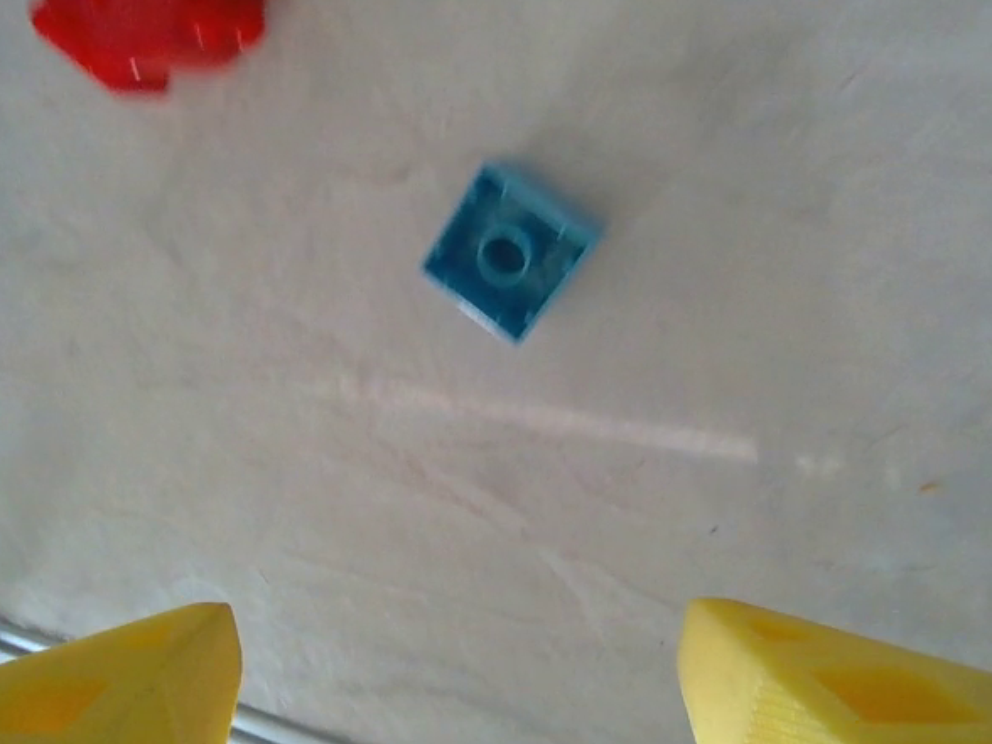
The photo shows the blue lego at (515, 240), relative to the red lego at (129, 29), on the right.
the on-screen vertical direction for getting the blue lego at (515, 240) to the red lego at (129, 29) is up
